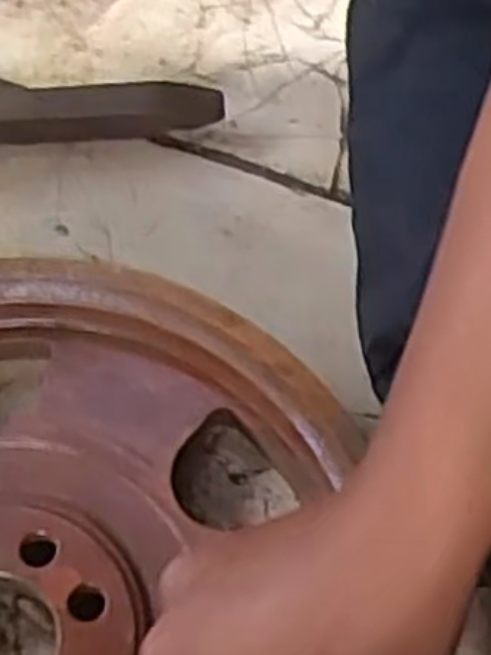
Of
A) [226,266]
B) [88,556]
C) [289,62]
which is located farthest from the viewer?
[289,62]

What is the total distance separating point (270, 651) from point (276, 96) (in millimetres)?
347

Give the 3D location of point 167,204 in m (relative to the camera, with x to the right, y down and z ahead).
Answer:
(-0.039, -0.061, 0.525)

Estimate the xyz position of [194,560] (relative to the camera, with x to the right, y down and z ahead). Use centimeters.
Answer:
(-1.6, 7.2, 33.2)

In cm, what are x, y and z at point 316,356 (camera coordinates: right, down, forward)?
(3.2, 1.3, 48.0)

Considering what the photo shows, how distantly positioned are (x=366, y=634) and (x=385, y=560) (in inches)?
0.82

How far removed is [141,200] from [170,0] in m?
0.146

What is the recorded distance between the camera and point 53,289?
1.467 ft

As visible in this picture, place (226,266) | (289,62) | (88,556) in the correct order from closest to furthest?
(88,556), (226,266), (289,62)

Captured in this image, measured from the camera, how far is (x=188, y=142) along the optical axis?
21.68 inches

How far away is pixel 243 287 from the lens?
19.61 inches

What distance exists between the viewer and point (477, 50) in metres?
0.366

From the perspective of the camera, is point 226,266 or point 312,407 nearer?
point 312,407

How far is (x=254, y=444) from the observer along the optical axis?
1.503 feet

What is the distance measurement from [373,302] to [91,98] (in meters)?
0.196

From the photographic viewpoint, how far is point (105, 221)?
0.515 m

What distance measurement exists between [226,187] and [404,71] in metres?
0.150

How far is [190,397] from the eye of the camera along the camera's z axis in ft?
1.483

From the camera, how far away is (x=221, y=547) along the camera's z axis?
32.7 centimetres

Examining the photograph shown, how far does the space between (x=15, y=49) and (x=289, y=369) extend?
10.79 inches

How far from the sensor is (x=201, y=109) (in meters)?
0.532

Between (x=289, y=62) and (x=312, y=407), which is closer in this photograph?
(x=312, y=407)
